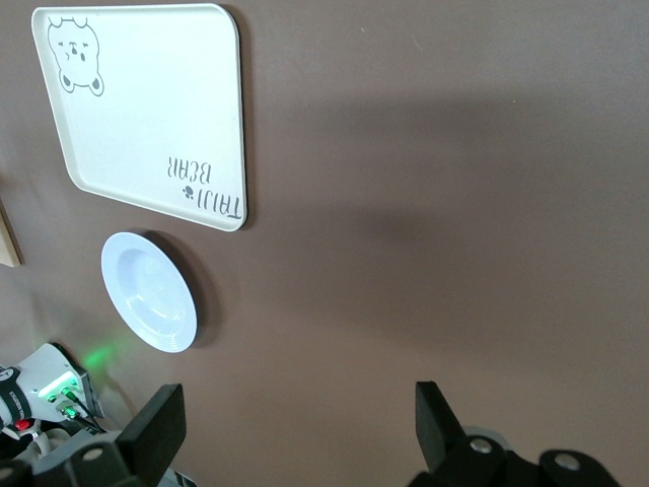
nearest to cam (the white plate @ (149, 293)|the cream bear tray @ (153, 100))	The cream bear tray
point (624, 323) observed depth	34.3 centimeters
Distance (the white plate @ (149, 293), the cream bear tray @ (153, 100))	32.9 centimeters
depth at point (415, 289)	43.3 centimeters
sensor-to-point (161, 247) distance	63.1 centimeters
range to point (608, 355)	35.9 centimeters
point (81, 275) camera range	79.8 centimeters
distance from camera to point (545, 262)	35.6 centimeters
